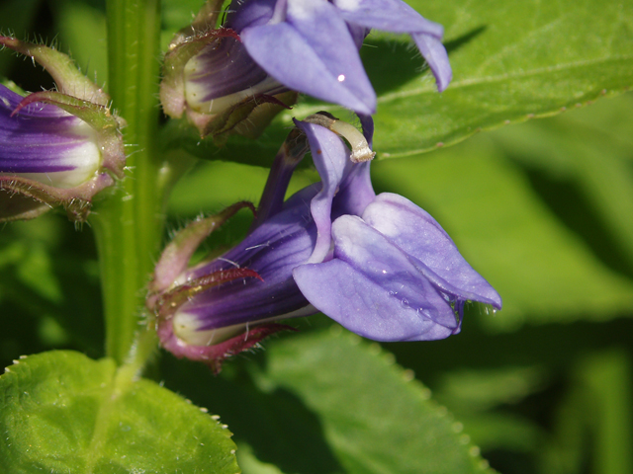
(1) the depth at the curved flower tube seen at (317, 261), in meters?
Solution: 0.076
